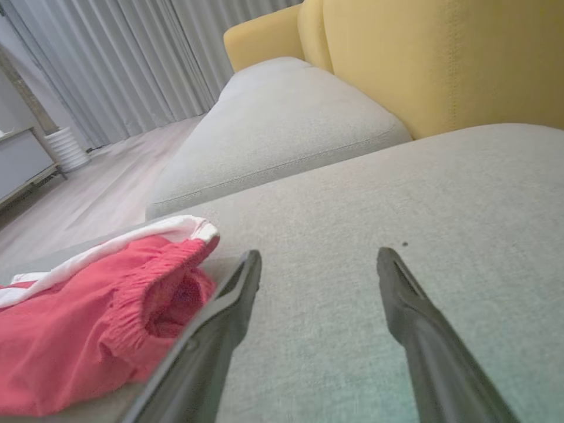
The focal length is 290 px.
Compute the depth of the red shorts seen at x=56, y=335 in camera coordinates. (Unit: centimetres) About 17.1 centimetres
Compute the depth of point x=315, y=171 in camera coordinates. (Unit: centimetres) About 37.5 centimetres
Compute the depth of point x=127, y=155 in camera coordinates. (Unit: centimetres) About 284.8 centimetres
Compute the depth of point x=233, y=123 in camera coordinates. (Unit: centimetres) About 77.3 centimetres
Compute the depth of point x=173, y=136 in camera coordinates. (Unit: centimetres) About 295.8 centimetres
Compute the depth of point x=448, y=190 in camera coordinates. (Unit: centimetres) About 24.0 centimetres
